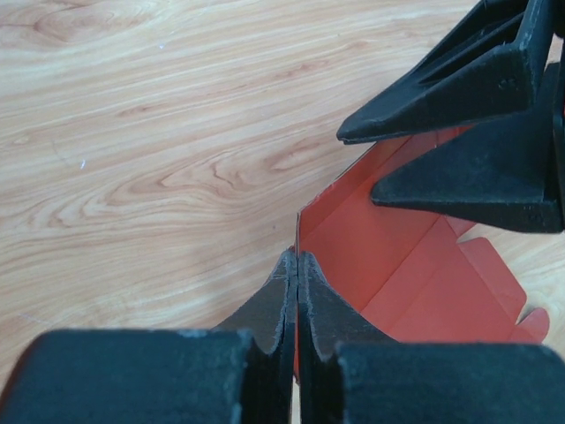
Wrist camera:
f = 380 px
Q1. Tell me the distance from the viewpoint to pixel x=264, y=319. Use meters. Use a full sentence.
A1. Looking through the camera, pixel x=264, y=319 is about 0.083 meters away.

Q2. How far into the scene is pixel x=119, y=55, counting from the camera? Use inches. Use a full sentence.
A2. Relative to the camera, pixel x=119, y=55 sits at a depth of 12.8 inches.

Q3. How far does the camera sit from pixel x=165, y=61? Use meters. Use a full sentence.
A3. The depth of pixel x=165, y=61 is 0.329 meters.

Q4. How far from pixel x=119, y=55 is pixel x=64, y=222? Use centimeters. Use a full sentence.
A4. The straight-line distance between pixel x=64, y=222 and pixel x=119, y=55 is 15.1 centimeters.

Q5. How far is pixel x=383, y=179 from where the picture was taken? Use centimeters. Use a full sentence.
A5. Looking through the camera, pixel x=383, y=179 is about 18.9 centimeters away.

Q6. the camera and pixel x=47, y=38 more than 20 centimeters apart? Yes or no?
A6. yes

